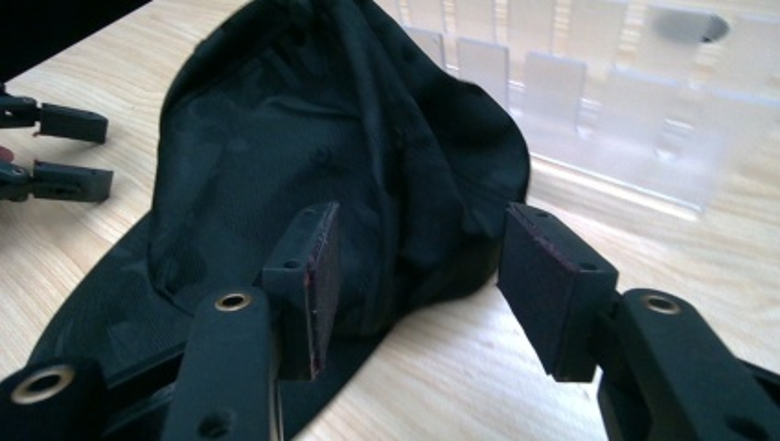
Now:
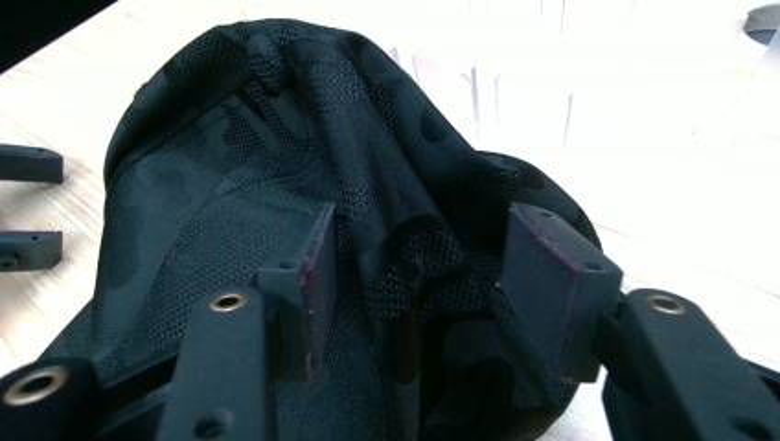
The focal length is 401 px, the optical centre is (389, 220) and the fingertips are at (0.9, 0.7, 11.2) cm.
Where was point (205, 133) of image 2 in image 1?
[243, 80]
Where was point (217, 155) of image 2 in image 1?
[252, 97]
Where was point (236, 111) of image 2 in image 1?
[269, 60]
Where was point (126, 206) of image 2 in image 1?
[178, 138]
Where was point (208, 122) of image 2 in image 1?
[247, 71]
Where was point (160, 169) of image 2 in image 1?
[206, 109]
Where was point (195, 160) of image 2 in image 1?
[234, 101]
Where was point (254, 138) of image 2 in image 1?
[282, 82]
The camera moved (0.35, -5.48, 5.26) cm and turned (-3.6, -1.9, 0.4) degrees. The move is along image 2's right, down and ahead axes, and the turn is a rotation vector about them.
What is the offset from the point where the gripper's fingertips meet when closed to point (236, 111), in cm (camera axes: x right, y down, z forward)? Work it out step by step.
In image 1: (269, 60)
Lens distortion: small
With the camera's turn undone = (269, 60) rotated by (3.6, 1.9, -0.4) degrees = (279, 33)
Parallax in y = 33 - 111 = -78 px
Pixels from centre = 33 - 220 = -187 px
Depth = (focal length * move down - pixels from centre * move ahead) / parallax = (401 * (-5.48) - (-187) * 5.26) / (-78) = (-2197.48 - (-983.62)) / (-78) = -1213.86 / (-78) = 15.6 cm
Right of the camera = (x - centre x) * depth / focal length = (236 - 389) * 15.6 / 401 = -6.0 cm
Down from the camera = (y - centre y) * depth / focal length = (111 - 220) * 15.6 / 401 = -4.2 cm
Offset = (right, down, depth) - fingertips = (-6.0, -4.2, 15.6) - (0.9, 0.7, 11.2) = (-6.9, -4.9, 4.4) cm
Would the fingertips close on that exact spot? no
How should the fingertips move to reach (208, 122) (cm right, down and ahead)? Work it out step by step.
In image 1: (247, 71)
Lens distortion: small
With the camera's turn undone = (247, 71) rotated by (3.6, 1.9, -0.4) degrees = (257, 44)
Parallax in y = 44 - 122 = -78 px
Pixels from centre = 44 - 220 = -176 px
Depth = (focal length * move down - pixels from centre * move ahead) / parallax = (401 * (-5.48) - (-176) * 5.26) / (-78) = (-2197.48 - (-925.76)) / (-78) = -1271.72 / (-78) = 16.3 cm
Right of the camera = (x - centre x) * depth / focal length = (208 - 389) * 16.3 / 401 = -7.4 cm
Down from the camera = (y - centre y) * depth / focal length = (122 - 220) * 16.3 / 401 = -4.0 cm
Offset = (right, down, depth) - fingertips = (-7.4, -4.0, 16.3) - (0.9, 0.7, 11.2) = (-8.3, -4.7, 5.1) cm
Would the fingertips close on that exact spot? no
